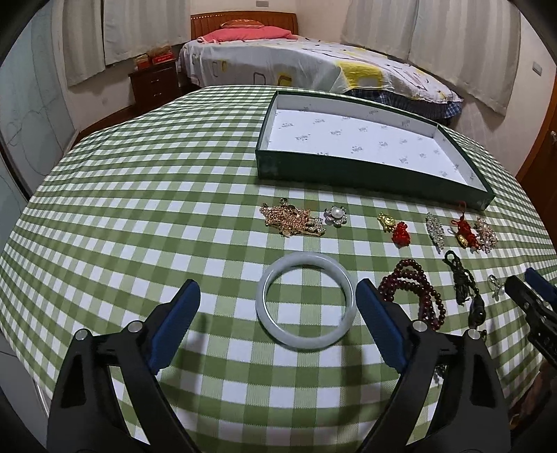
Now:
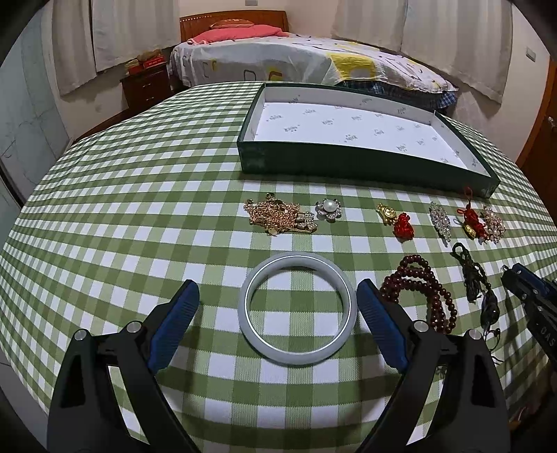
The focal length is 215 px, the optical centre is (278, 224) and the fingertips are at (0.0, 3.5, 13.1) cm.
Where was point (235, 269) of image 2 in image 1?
[252, 265]
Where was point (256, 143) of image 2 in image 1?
[272, 152]
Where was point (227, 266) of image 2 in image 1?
[246, 262]
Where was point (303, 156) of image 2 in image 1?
[314, 166]
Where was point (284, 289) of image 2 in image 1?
[296, 284]
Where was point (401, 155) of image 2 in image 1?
[402, 169]
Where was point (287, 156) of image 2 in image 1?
[300, 165]
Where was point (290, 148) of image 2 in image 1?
[302, 158]
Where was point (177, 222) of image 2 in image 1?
[197, 220]
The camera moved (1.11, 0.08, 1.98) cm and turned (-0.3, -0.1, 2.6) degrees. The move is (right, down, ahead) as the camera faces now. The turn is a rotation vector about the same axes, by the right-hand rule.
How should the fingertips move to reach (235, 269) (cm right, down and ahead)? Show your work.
Same point in image 1: (252, 265)
Lens distortion: too large to triangulate
Estimated depth ≈ 13.8 cm
Right of the camera ≈ -2.9 cm
Down from the camera ≈ 3.0 cm
Offset = (right, down, depth) − fingertips = (-2.9, 3.0, 13.8) − (0.0, 3.5, 13.1) = (-2.9, -0.5, 0.7) cm
Between the fingers? maybe
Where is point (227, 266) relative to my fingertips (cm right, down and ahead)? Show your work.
Same point in image 1: (246, 262)
Lens distortion: small
Without the rotation = (246, 262) rotated by (0.3, 0.1, -2.6) degrees = (248, 262)
Disparity in x = 248 − 227 = 21 px
Pixels from centre = 248 − 278 = -30 px
Depth = (focal length × move right − pixels from centre × move ahead) ÷ disparity = (215 × 1.11 − (-30) × 1.98) ÷ 21 = (238.65 − (-59.4)) ÷ 21 = 298.05 ÷ 21 = 14.2 cm
Right of the camera = (x − centre x) × depth ÷ focal length = (227 − 278) × 14.2 ÷ 215 = -3.4 cm
Down from the camera = (y − centre y) × depth ÷ focal length = (266 − 224) × 14.2 ÷ 215 = 2.8 cm
Offset = (right, down, depth) − fingertips = (-3.4, 2.8, 14.2) − (0.0, 3.5, 13.1) = (-3.4, -0.7, 1.1) cm
Between the fingers? maybe
